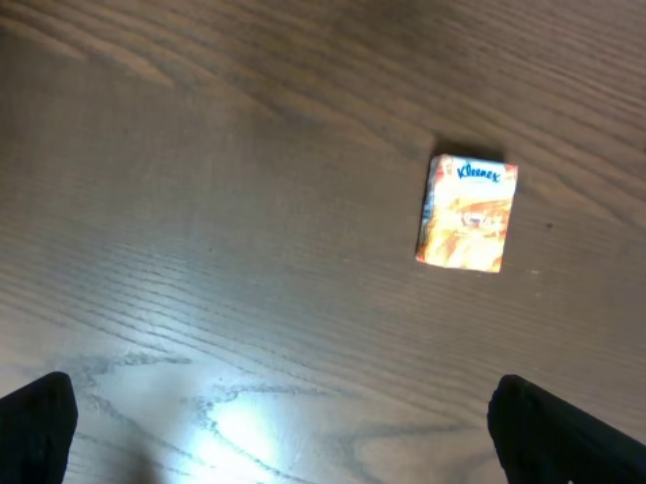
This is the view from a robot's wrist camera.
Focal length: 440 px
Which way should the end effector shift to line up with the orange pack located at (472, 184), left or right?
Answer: I'm going with right.
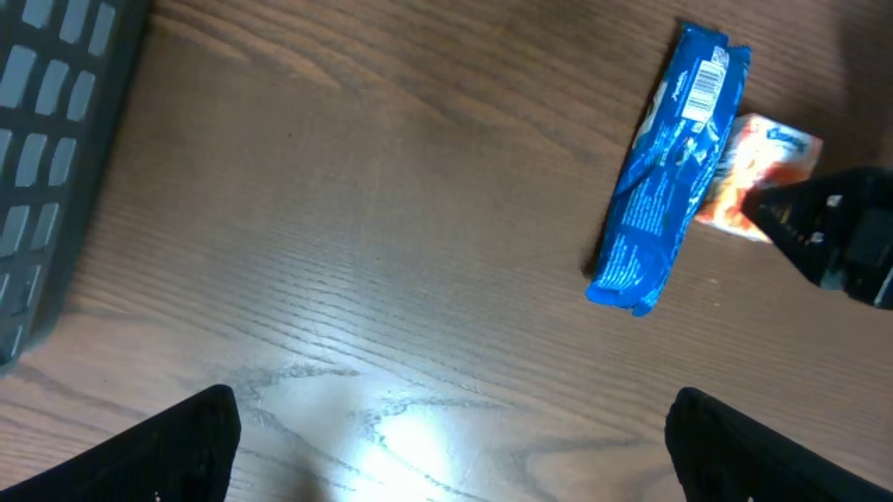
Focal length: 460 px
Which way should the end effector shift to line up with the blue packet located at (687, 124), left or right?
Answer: I'm going with right.
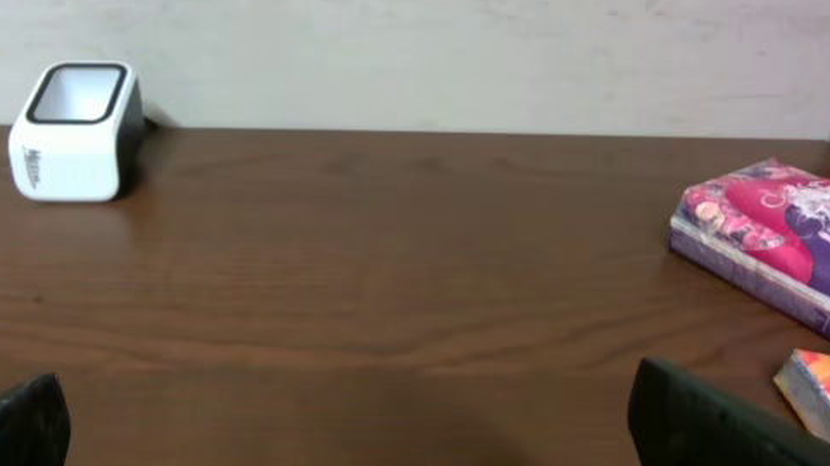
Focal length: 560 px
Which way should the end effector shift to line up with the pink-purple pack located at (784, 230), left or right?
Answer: I'm going with right.
